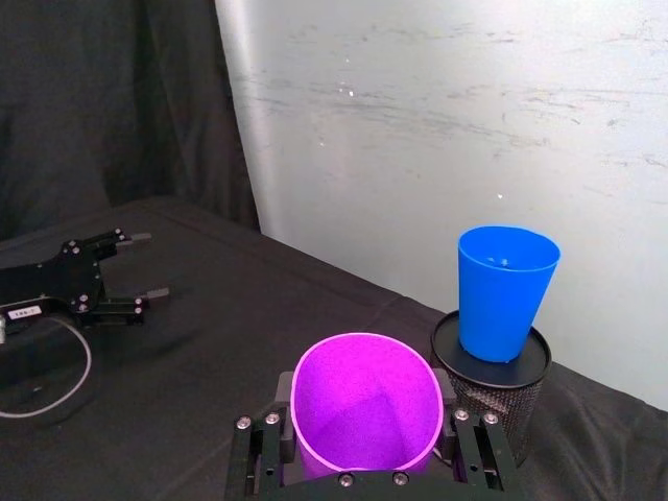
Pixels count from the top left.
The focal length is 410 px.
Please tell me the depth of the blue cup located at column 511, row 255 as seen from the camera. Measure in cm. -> Roughly 29.6 cm.
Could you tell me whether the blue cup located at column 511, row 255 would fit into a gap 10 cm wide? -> yes
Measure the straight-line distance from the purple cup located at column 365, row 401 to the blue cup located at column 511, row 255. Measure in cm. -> About 18.2 cm, straight-line.
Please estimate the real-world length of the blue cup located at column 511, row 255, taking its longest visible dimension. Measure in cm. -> Approximately 9.4 cm.
